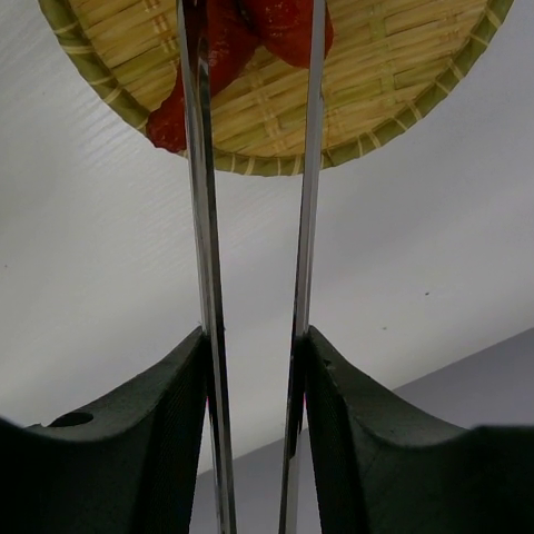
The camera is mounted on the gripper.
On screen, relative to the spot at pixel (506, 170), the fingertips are lower.
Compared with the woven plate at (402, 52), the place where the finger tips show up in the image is lower.
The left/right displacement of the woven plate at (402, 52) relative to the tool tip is 6 cm to the right.
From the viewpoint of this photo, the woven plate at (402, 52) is 18 cm away.
